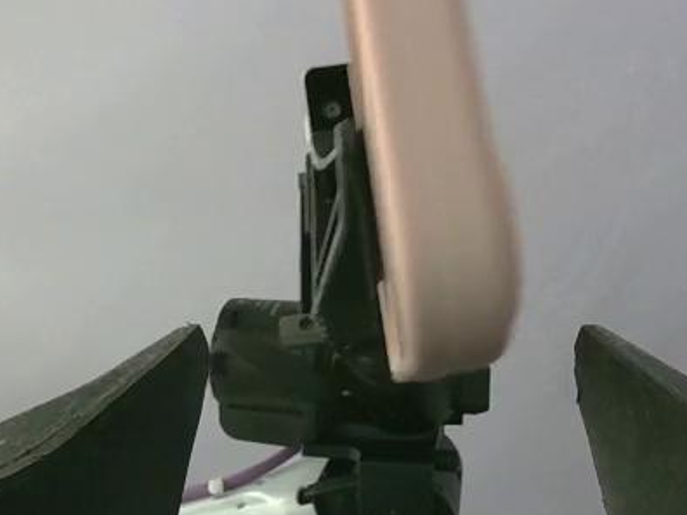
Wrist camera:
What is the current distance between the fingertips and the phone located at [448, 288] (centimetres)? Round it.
9
